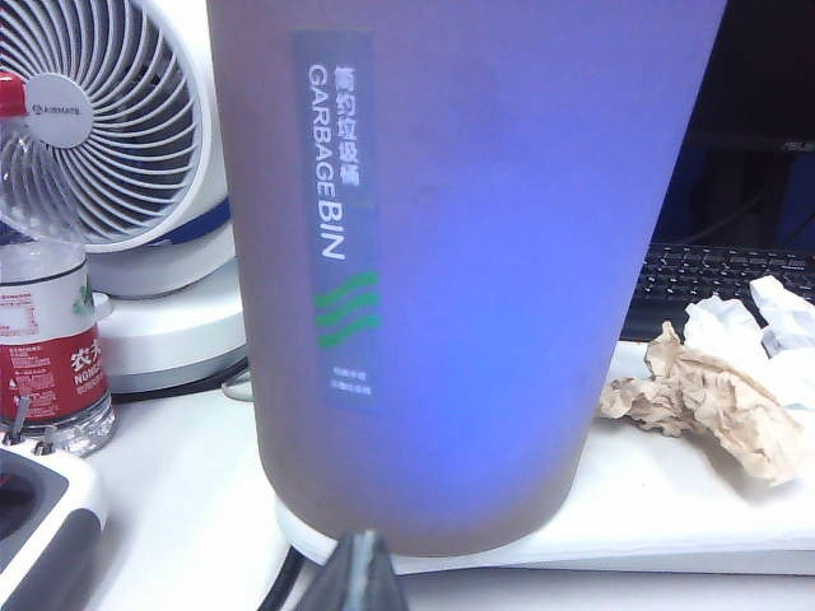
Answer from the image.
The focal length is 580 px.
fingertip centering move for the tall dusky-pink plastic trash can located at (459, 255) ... Right 0.02 meters and up 0.01 meters.
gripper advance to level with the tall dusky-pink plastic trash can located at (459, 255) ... 0.10 meters.
